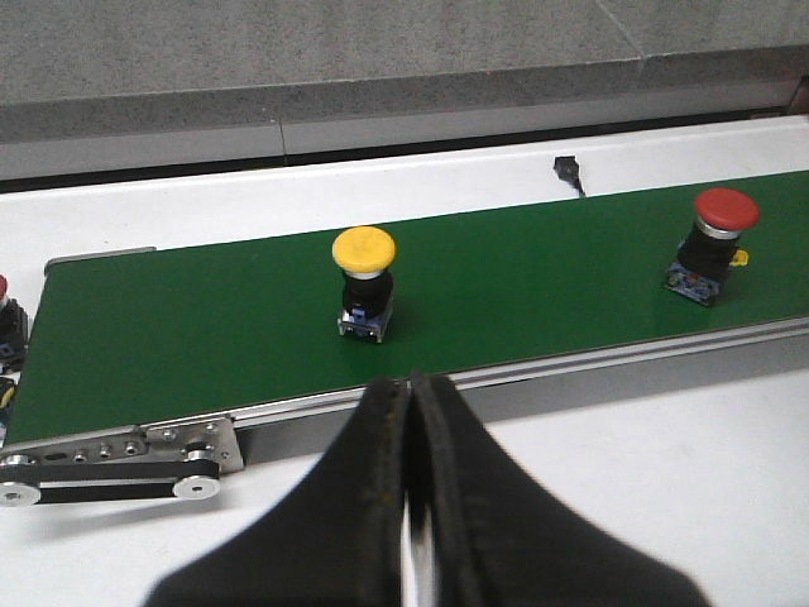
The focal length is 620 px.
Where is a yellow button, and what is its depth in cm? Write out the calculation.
Location: (363, 249)
Opposite edges: (333, 249), (395, 249)
Span in pixels = 395 − 333 = 62 px
Real span ≈ 3.6 cm
Distance from the camera = focal length × real span ÷ span in pixels = 620 × 3.6 ÷ 62 = 36.0 cm
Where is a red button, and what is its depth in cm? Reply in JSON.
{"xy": [728, 209], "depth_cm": 39.5}
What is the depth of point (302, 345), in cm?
40.9
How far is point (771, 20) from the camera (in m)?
0.69
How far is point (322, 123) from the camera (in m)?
0.63
